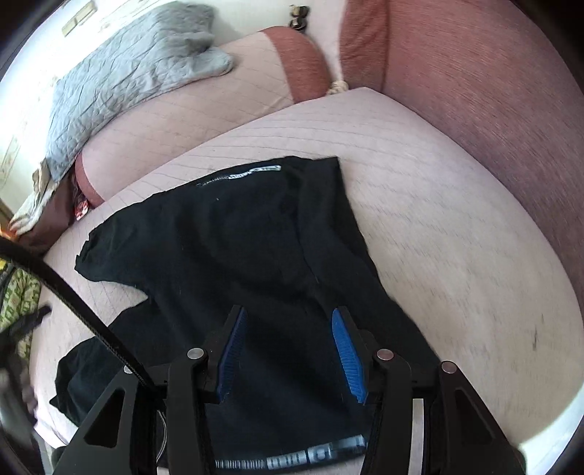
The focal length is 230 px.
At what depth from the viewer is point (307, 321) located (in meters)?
0.168

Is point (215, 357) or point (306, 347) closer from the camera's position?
point (215, 357)

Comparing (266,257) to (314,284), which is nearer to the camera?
(314,284)

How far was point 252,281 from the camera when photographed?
199mm

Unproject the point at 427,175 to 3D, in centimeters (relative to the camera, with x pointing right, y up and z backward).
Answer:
(16.5, 9.0, -22.1)

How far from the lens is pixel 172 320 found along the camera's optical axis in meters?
0.188

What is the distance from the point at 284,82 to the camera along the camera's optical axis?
0.398 m

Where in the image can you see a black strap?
[73,292]

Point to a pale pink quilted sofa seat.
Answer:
[438, 205]

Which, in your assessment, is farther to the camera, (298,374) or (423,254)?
(423,254)

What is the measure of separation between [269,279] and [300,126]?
1.081 ft

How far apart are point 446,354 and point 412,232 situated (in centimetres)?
11.5

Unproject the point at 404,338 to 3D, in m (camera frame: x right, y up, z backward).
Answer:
(0.083, -0.063, -0.138)

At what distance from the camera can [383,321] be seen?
0.491ft

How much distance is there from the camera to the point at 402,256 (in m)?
0.180

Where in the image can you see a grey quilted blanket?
(128, 80)

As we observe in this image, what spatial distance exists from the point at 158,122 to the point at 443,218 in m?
0.571

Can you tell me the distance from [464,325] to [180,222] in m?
0.316

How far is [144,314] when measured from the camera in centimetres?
20.4

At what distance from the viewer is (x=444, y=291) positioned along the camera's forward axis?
152 millimetres
